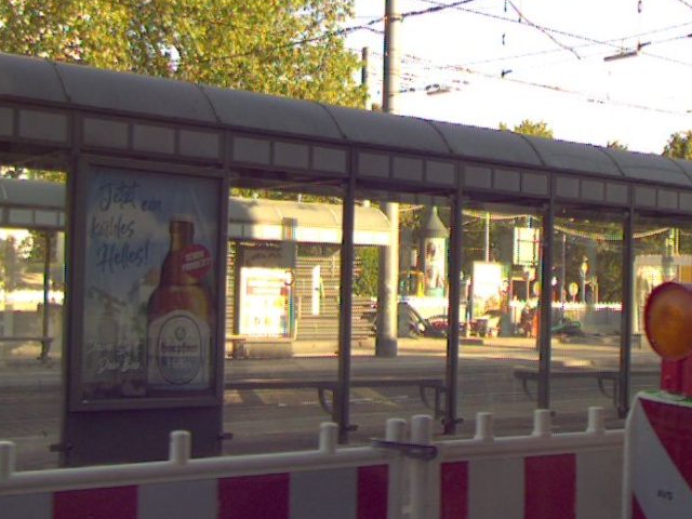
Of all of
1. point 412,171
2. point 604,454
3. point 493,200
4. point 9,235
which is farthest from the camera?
point 9,235

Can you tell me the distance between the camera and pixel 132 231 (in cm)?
832

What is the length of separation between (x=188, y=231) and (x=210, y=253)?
25 centimetres

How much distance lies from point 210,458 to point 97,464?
91 centimetres

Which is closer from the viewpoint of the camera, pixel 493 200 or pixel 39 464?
pixel 39 464

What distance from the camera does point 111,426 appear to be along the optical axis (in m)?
8.22

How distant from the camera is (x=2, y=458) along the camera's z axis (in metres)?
8.05

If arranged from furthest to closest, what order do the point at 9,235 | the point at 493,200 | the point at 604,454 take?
the point at 9,235, the point at 493,200, the point at 604,454

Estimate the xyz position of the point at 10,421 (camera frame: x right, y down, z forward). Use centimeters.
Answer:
(-369, 170, 1165)

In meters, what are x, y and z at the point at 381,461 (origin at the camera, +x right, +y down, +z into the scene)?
(0.28, 1.58, 8.67)

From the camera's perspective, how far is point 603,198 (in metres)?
11.8

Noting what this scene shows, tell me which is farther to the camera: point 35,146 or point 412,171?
point 412,171

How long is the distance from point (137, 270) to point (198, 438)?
55.3 inches

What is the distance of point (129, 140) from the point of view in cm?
831

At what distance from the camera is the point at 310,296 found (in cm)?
2252

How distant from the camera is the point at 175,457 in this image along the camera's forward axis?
328 inches

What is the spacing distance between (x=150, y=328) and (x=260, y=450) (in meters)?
1.37

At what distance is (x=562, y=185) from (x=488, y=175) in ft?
3.71

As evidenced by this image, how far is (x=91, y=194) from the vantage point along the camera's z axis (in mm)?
8111

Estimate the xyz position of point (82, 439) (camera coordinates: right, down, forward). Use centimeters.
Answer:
(-202, 132, 811)

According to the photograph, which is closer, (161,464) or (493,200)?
(161,464)

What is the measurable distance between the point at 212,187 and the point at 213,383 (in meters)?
1.54

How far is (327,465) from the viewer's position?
8.40 m
